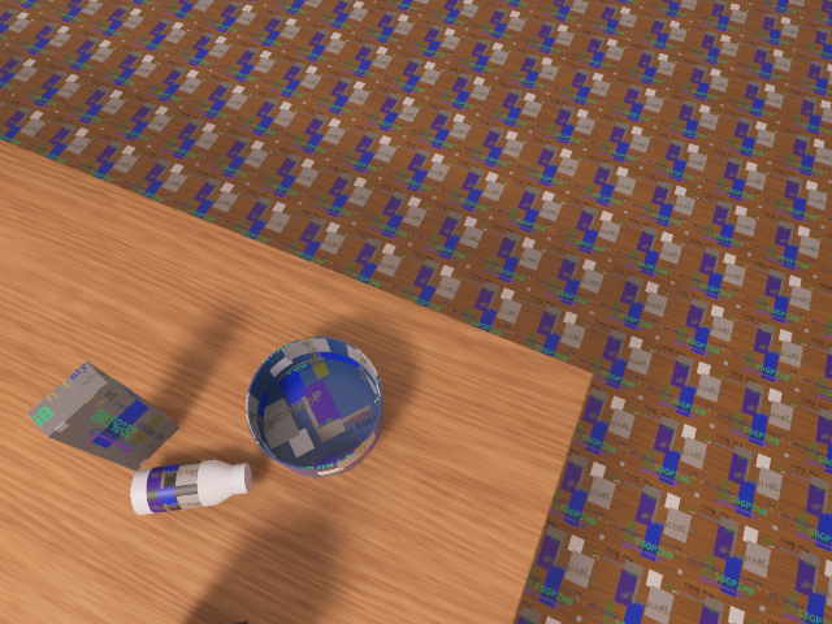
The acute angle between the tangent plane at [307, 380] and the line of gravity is 90 deg.
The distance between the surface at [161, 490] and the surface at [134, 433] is 6 cm.
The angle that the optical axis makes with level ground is 65 deg.
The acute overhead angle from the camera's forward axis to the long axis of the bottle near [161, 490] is 83 deg.
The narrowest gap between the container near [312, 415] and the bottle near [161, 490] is 2 cm.
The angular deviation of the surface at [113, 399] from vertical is 0 deg.
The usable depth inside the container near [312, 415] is 6 cm.
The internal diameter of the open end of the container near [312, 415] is 14 cm.
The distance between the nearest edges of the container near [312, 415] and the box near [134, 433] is 9 cm.
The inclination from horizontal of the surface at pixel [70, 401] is 0 deg.
